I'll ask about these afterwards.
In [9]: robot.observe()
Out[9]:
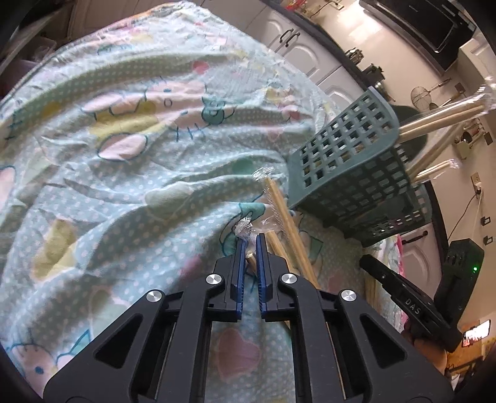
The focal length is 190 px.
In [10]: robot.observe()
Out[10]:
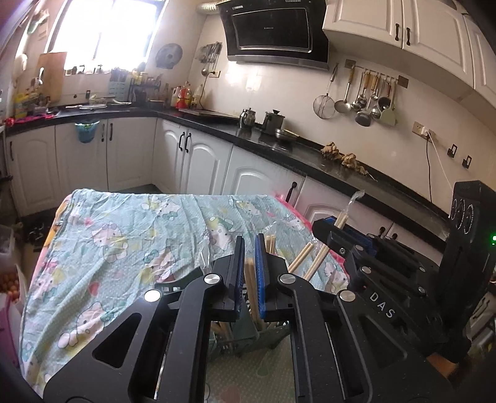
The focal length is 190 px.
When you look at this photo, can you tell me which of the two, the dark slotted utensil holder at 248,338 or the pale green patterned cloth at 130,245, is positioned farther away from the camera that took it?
Farther: the pale green patterned cloth

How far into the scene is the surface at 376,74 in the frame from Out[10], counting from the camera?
Approximately 79.4 cm.

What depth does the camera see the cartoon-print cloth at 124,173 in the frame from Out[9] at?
I'd estimate 9.7 cm.

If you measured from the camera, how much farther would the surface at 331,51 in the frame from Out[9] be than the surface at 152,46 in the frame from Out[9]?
49.9 cm farther.

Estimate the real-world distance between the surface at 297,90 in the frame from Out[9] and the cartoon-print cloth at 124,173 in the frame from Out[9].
Straight line: 36.0 cm.

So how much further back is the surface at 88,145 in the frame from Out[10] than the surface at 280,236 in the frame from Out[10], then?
Around 38.9 cm, I think.

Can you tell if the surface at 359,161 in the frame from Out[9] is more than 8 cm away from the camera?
Yes

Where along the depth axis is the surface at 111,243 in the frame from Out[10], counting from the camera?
The depth is 33.3 cm.

